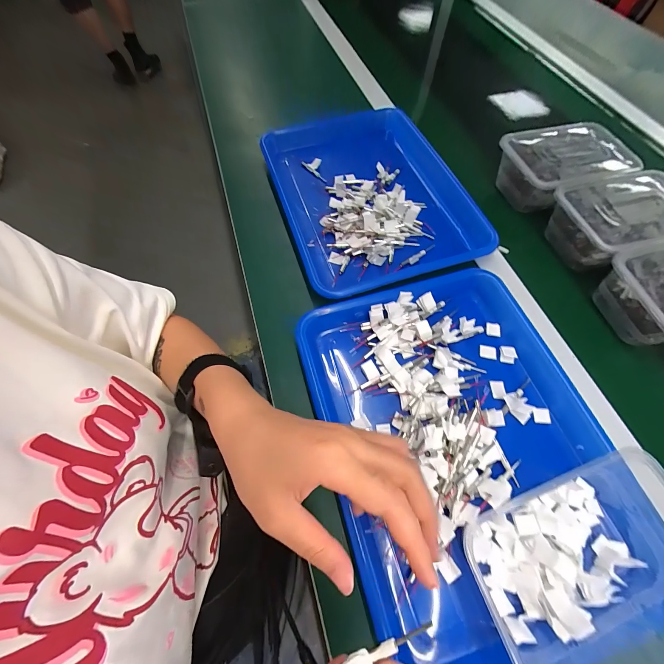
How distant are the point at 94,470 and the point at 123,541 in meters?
0.057

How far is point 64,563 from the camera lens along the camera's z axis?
0.523 feet

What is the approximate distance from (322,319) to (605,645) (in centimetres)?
33.2

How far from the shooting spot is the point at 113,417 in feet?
0.657

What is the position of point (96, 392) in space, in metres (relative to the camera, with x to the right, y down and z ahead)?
(-0.156, 0.040, 0.193)

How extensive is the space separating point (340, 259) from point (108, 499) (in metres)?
0.320

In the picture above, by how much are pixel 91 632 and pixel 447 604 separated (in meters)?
0.246

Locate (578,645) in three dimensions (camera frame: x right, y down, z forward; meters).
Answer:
(0.173, 0.221, 0.205)

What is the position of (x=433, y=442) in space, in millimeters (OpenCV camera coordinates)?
(88, 95, 252)

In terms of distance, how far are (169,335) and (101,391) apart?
4.56 inches

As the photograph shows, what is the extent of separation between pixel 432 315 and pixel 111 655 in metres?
0.363

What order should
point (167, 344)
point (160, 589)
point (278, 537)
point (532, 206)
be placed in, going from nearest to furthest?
point (278, 537) → point (160, 589) → point (167, 344) → point (532, 206)

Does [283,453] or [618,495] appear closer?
[283,453]

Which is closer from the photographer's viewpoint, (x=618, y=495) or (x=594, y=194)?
(x=618, y=495)

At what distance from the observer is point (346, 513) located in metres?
0.246

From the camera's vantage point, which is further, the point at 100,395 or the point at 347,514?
the point at 347,514

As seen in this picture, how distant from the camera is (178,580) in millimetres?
211

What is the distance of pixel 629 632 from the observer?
0.670ft

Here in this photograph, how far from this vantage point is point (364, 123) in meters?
0.492

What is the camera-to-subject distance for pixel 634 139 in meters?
0.489

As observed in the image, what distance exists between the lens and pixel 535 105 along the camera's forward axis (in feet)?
4.715

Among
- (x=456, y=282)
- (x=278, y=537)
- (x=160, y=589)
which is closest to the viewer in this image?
(x=278, y=537)

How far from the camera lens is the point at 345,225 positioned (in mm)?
392
